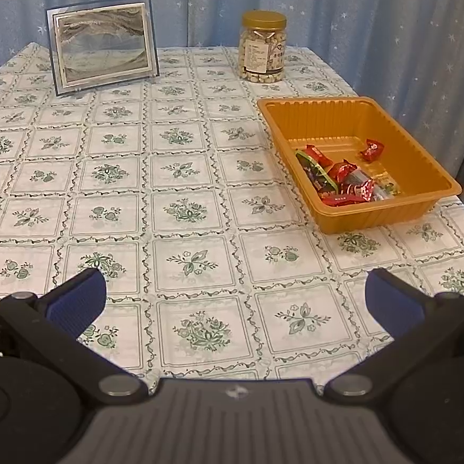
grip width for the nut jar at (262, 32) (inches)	4
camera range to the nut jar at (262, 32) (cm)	77
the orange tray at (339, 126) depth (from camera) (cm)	66
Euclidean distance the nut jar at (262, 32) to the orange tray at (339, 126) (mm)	267
